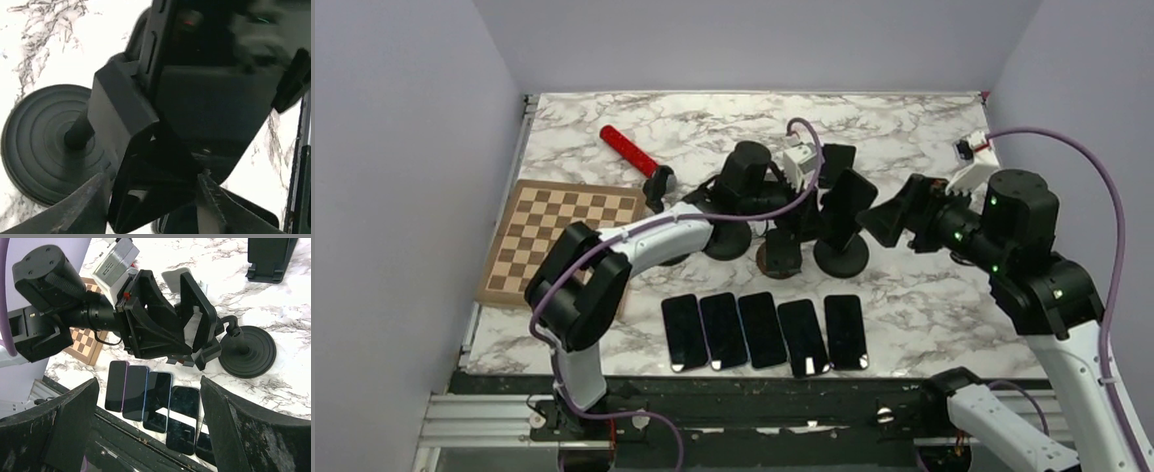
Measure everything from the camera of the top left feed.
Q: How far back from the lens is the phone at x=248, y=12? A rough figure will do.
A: 102 millimeters
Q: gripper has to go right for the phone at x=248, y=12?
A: Yes
